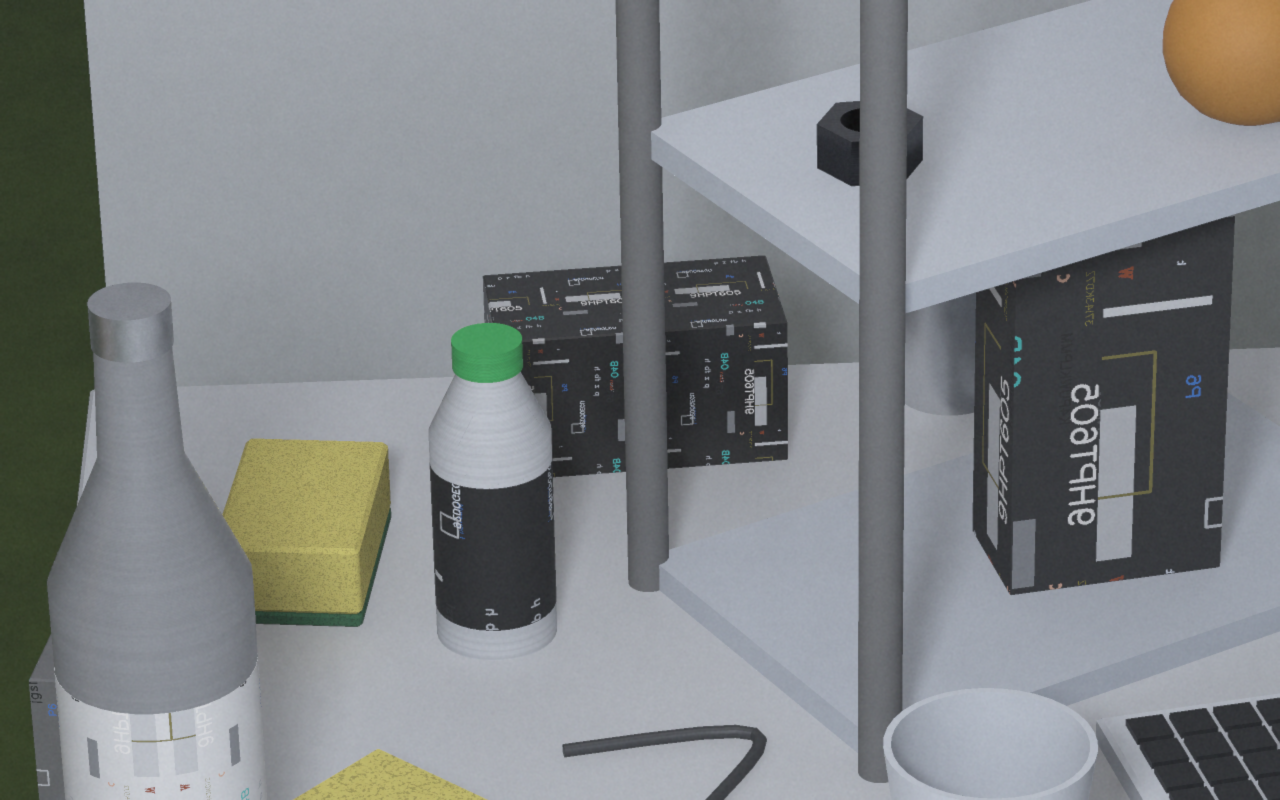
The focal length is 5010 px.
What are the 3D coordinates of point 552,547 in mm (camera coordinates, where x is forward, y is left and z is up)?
(2154, 38, -63)

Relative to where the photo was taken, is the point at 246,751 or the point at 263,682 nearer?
the point at 246,751

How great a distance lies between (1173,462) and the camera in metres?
2.161

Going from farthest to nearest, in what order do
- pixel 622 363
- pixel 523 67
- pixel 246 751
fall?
pixel 523 67
pixel 622 363
pixel 246 751

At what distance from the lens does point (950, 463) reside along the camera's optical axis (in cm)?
227.9

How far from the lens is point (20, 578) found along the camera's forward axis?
3.706m

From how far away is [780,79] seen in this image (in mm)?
2596

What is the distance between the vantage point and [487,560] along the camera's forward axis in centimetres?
213.5

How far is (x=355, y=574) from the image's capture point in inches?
85.53

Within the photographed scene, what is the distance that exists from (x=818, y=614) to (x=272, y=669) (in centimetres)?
23.6

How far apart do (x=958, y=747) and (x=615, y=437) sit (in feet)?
1.232

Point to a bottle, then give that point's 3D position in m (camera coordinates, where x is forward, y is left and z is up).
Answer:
(151, 592), at (1.823, 0.178, -0.070)

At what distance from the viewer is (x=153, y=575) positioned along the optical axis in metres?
1.823

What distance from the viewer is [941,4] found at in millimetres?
2579

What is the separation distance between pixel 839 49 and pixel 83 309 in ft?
5.255

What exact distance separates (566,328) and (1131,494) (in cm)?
27.9

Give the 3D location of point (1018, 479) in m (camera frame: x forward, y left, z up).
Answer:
(2.147, -0.162, -0.034)
